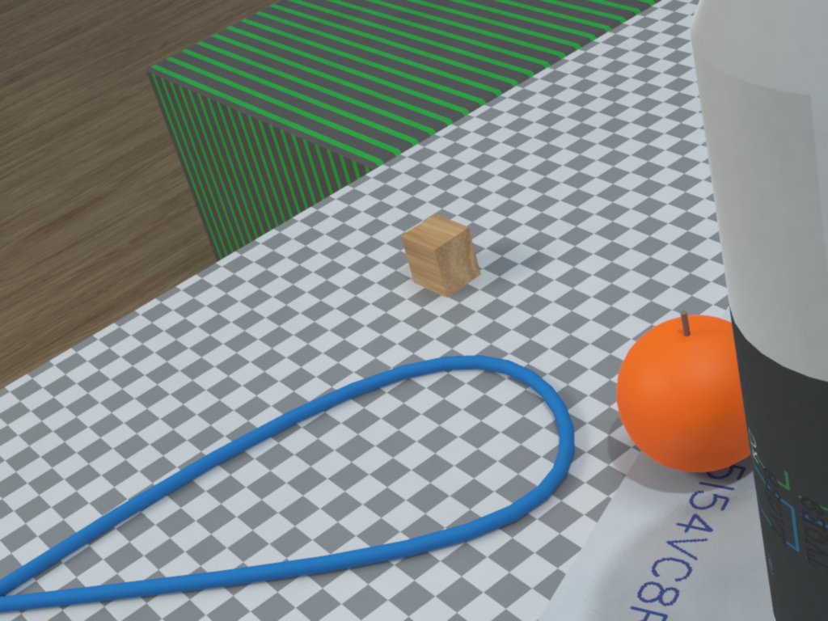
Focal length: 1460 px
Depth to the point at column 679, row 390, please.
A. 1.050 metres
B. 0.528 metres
B

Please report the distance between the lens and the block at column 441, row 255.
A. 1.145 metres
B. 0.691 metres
B

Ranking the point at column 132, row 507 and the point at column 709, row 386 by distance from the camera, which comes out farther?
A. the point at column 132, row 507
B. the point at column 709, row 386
A

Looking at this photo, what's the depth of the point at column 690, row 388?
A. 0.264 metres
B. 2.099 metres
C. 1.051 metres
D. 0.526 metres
D

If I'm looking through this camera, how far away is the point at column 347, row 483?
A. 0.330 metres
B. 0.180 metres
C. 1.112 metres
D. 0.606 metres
D

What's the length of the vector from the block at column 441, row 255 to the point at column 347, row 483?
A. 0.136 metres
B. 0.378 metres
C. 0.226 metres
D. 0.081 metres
A

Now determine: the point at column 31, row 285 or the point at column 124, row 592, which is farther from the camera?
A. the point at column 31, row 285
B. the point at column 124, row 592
A

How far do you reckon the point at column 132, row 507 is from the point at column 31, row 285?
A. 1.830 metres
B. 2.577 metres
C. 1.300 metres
A

